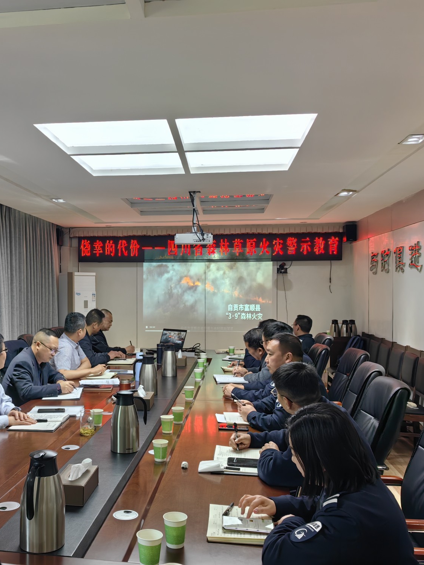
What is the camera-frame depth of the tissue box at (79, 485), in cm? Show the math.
Opposite edges: (72, 464), (72, 505)
Real size across the line of sight ≈ 15.5 cm
Size in the image = 505 - 464 = 41 px
Focal length ≈ 590 px
Depth = focal length * real size / size in the image = 590 * 15.5 / 41 = 223.0 cm
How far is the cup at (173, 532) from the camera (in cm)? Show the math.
Opposite edges: (175, 511), (175, 549)
Real size across the line of sight ≈ 11.2 cm
Size in the image = 549 - 511 = 38 px
Depth = focal length * real size / size in the image = 590 * 11.2 / 38 = 173.9 cm
